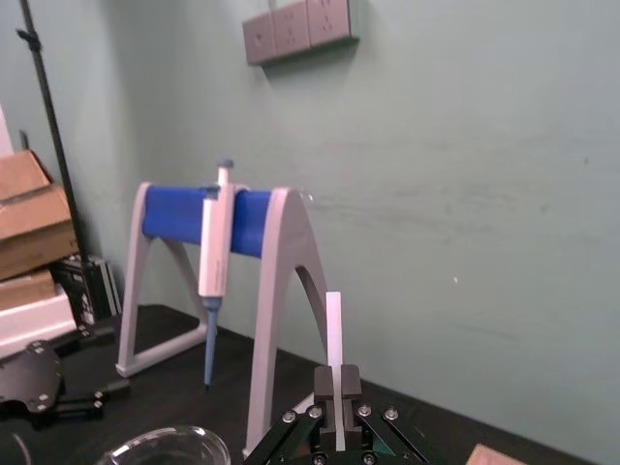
Q1. Camera distance of point column 568, row 237, in inches? Format: JSON
A1. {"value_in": 21.6}

Q2. Check whether the distance from the camera to point column 488, row 34 is below 12 in. Format: JSON
A2. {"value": false}

Q3. Estimate depth: point column 92, row 321. Measure in inches. Format: JSON
A3. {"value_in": 60.5}

